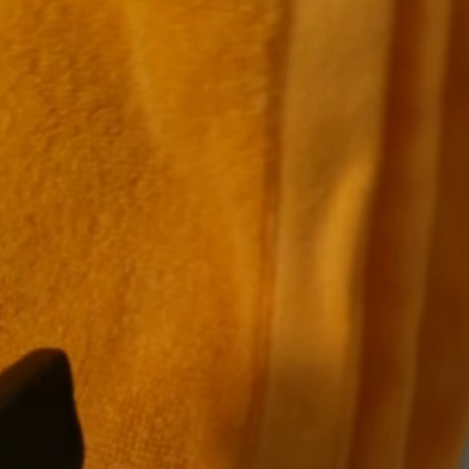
Along the gripper's pointing direction, the stacked folds located at (344, 193) lies ahead of the fingertips by 0.017 metres.
Depth aside, aligning with the stacked folds located at (344, 193) needs a move of 0.000 metres left and 0.023 metres up.
